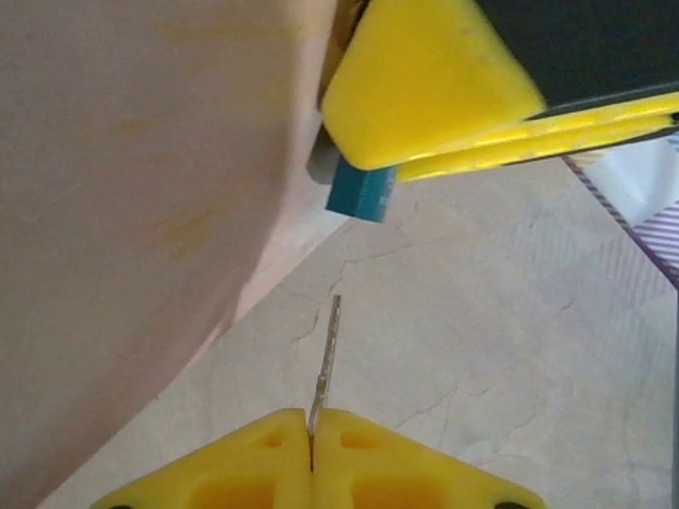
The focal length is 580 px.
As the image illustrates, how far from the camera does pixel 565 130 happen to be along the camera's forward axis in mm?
112

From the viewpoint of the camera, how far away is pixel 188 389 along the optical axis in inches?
8.11

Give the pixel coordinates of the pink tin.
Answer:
(53, 167)

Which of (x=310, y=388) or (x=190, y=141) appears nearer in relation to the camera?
(x=190, y=141)

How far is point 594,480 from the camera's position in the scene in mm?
336

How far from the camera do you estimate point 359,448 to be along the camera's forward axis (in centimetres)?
7.8

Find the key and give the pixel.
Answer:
(328,357)

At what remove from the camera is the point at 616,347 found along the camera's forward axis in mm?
449

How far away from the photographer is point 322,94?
113 millimetres

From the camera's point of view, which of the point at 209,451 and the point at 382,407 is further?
the point at 382,407

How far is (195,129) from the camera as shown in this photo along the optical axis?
3.40 inches

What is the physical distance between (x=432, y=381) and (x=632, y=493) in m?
0.161

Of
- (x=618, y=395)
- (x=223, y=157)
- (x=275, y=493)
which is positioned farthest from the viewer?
(x=618, y=395)

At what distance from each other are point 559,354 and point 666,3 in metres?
0.341

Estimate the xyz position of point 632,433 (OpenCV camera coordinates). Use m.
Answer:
(0.193, 0.118, 0.392)

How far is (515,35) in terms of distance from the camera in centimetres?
8.3

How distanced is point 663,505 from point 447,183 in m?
0.244

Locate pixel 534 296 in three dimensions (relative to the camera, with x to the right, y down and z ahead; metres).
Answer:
(0.136, 0.029, 0.410)

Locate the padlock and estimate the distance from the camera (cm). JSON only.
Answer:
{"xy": [362, 189], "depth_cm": 11.0}

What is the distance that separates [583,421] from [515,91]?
328 mm
